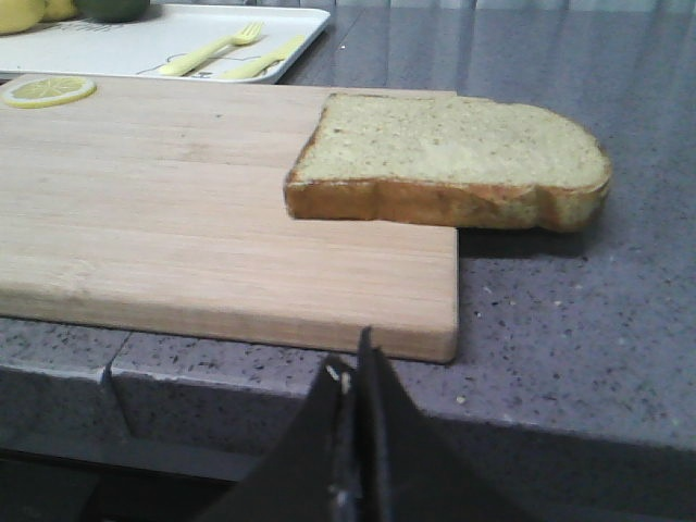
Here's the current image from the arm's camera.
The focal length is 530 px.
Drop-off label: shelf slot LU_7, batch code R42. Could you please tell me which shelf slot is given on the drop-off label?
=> LU_7
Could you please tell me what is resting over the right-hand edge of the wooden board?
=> A slice of bread
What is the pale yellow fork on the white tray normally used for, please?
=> It is used for picking up and eating food.
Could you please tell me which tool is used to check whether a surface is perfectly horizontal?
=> A spirit level
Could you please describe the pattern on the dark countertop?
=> Speckled, like granite
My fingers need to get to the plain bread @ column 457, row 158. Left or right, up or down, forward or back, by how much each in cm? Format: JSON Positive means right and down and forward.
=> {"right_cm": 4.7, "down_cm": -2.3, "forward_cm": 14.7}
